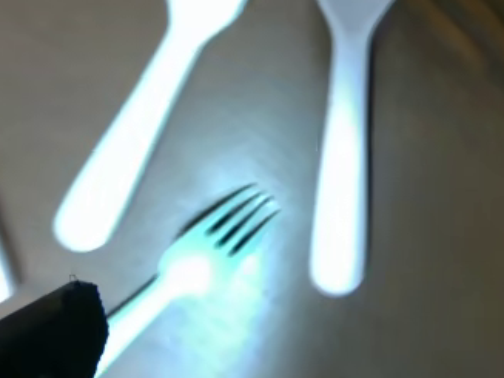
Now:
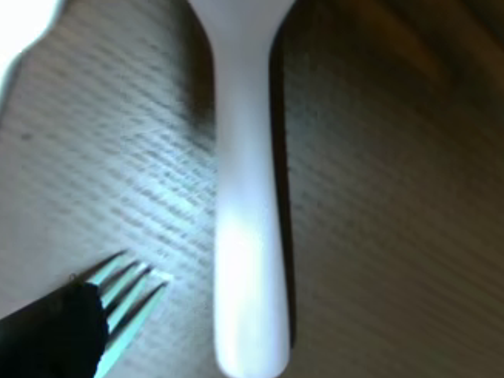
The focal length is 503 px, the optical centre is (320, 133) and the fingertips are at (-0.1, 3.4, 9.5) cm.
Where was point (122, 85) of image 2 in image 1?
[270, 65]
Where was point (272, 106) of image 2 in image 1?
[369, 79]
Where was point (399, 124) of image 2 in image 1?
[454, 98]
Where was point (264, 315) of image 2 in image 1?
[348, 240]
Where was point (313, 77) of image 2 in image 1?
[396, 63]
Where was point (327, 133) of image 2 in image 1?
[404, 104]
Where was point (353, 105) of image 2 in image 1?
[423, 84]
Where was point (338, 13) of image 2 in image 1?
[415, 20]
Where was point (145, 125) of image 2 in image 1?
[280, 92]
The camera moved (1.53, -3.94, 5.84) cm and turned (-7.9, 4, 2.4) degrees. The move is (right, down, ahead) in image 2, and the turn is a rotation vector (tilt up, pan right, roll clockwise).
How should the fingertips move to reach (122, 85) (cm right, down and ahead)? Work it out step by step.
In image 1: (270, 65)
Lens distortion: small
With the camera's turn undone = (270, 65) rotated by (7.9, -4, -2.4) degrees = (228, -5)
Parallax in x = 228 - 122 = 106 px
Pixels from centre = 228 - 320 = -92 px
Depth = (focal length · move right - pixels from centre · move ahead) / parallax = (503 · 1.53 - (-92) · 5.84) / 106 = (769.59 - (-537.28)) / 106 = 1306.87 / 106 = 12.3 cm
Right of the camera = (x - centre x) · depth / focal length = (122 - 320) · 12.3 / 503 = -4.8 cm
Down from the camera = (y - centre y) · depth / focal length = (85 - 133) · 12.3 / 503 = -1.2 cm
From the fingertips = (right, down, depth) - fingertips = (-4.8, -1.2, 12.3) - (-0.1, 3.4, 9.5) = (-4.7, -4.6, 2.8) cm
Would closing now pinch that exact spot? no
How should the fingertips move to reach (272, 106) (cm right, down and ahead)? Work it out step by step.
In image 1: (369, 79)
Lens distortion: small
With the camera's turn undone = (369, 79) rotated by (7.9, -4, -2.4) degrees = (331, 6)
Parallax in y = 6 - 106 = -100 px
Pixels from centre = 6 - 133 = -127 px
Depth = (focal length · move down - pixels from centre · move ahead) / parallax = (503 · (-3.94) - (-127) · 5.84) / (-100) = (-1981.82 - (-741.68)) / (-100) = -1240.14 / (-100) = 12.4 cm
Right of the camera = (x - centre x) · depth / focal length = (272 - 320) · 12.4 / 503 = -1.2 cm
Down from the camera = (y - centre y) · depth / focal length = (106 - 133) · 12.4 / 503 = -0.7 cm
From the fingertips = (right, down, depth) - fingertips = (-1.2, -0.7, 12.4) - (-0.1, 3.4, 9.5) = (-1.1, -4.1, 2.9) cm
Would closing now pinch that exact spot? no
